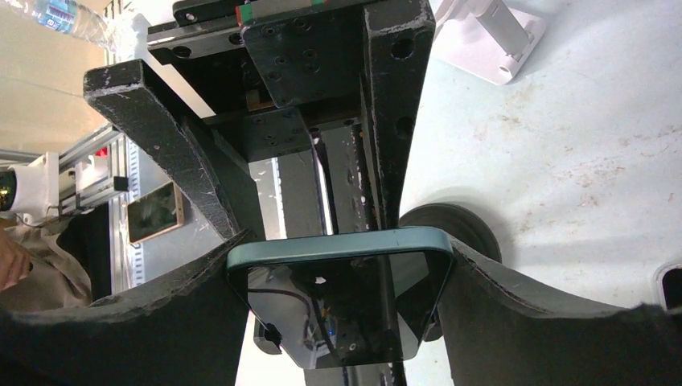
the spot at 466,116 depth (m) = 0.342
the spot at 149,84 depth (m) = 0.107
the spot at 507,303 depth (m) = 0.075
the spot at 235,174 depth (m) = 0.165
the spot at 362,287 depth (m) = 0.113
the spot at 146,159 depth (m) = 0.648
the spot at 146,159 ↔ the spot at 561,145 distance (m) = 0.661
